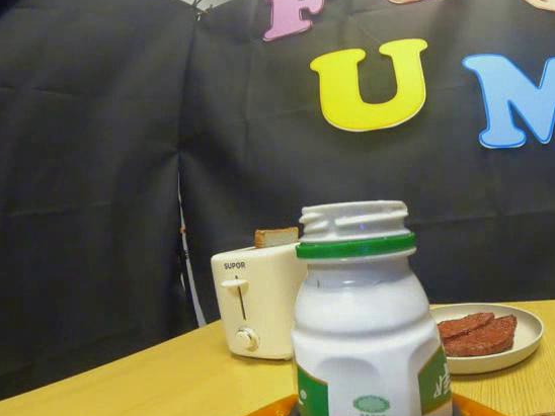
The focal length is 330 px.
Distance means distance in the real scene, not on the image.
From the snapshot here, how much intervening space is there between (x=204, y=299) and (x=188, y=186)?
350mm

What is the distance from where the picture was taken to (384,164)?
2.318 feet

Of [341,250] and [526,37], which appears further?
[526,37]

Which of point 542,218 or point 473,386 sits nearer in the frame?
point 473,386

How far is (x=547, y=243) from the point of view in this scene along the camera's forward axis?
52.9cm

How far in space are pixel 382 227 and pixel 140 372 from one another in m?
0.42

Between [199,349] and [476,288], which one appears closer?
[199,349]

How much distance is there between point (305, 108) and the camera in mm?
805

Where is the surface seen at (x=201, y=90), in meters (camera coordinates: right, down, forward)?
(-0.243, -0.391, 0.900)

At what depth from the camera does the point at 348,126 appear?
0.76m

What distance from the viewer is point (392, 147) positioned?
0.70 m

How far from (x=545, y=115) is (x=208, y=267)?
945 mm

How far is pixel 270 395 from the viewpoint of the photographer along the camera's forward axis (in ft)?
0.92

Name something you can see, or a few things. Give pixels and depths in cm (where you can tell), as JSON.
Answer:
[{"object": "cream toaster", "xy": [255, 300], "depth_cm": 38.1}, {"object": "pale plate", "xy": [524, 338]}, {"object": "white bottle", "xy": [370, 378], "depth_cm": 7.7}]

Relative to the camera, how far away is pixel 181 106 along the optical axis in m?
0.92

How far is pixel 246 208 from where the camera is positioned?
0.84m

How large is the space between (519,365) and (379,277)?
28.5cm

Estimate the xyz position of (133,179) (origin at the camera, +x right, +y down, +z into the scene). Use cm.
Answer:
(-37.9, -9.8, 80.6)
